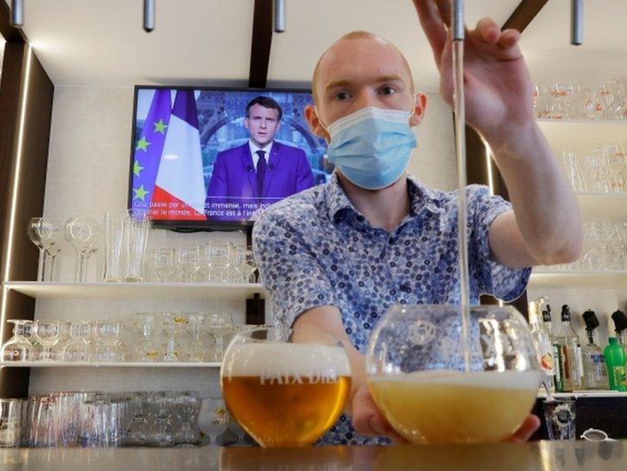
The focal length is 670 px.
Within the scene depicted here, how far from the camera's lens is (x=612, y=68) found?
346cm

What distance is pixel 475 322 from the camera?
529mm

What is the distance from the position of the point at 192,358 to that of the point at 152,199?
85 centimetres

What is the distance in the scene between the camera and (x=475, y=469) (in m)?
0.36

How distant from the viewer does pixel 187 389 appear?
3.13m

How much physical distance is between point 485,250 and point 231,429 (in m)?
1.90

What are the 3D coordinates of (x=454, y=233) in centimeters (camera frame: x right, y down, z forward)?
(26, 0, 123)

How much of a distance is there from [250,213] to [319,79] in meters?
1.96

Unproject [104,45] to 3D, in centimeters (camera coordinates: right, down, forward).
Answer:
(-100, -90, 315)

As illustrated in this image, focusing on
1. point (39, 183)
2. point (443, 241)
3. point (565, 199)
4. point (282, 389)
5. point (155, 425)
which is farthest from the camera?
point (39, 183)

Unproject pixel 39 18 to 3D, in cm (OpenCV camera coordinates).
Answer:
(-122, -96, 292)

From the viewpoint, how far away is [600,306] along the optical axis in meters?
3.44

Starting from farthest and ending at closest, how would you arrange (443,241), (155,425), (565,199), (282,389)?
(155,425) > (443,241) > (565,199) > (282,389)

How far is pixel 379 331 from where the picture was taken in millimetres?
564

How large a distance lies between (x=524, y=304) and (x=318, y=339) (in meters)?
2.55

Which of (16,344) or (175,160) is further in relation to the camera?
(175,160)

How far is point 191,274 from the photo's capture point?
2.97 metres

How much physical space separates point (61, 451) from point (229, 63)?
9.94ft

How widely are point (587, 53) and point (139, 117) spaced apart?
2229 mm

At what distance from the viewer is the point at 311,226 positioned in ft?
3.96

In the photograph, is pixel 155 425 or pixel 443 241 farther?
pixel 155 425

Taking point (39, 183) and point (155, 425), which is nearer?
point (155, 425)

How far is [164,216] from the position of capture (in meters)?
3.23
